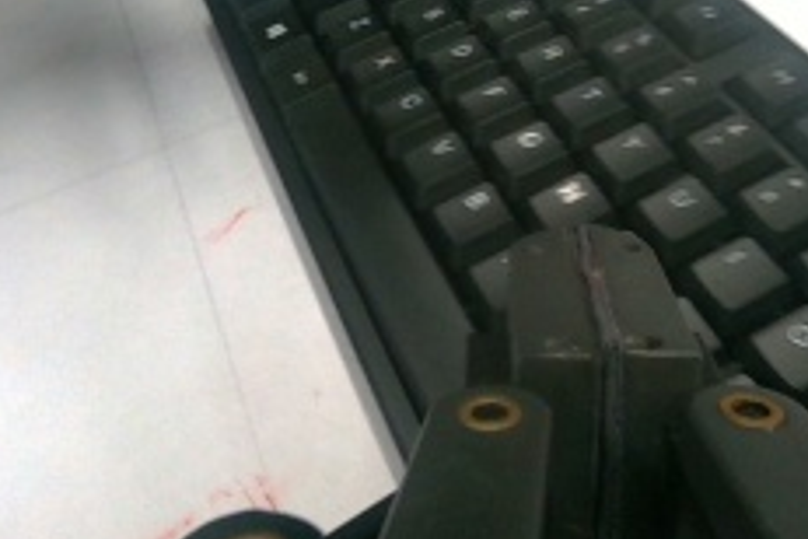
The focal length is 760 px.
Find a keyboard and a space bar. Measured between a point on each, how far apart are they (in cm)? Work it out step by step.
Keyboard: at (515, 82), depth ~ 19.5 cm
Space bar: at (417, 316), depth ~ 15.5 cm
Difference across the image ~ 6.0 cm
Depth difference = 19.5 - 15.5 = 4.0 cm
Distance = sqrt(difference across the image**2 + depth difference**2) = sqrt(6.0**2 + 4.0**2) = 7.2 cm
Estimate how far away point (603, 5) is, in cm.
19.9
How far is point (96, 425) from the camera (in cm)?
16.8
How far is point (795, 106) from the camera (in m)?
0.172
